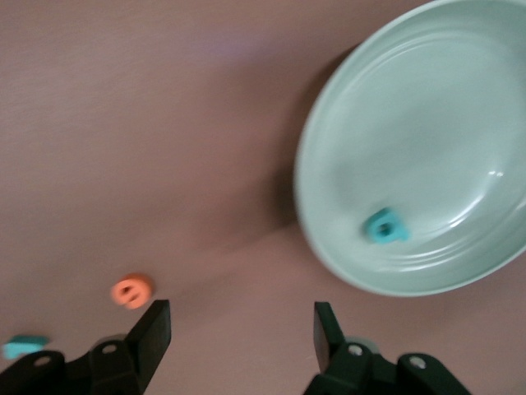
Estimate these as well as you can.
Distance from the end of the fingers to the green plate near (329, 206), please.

About 9.8 centimetres straight-line.

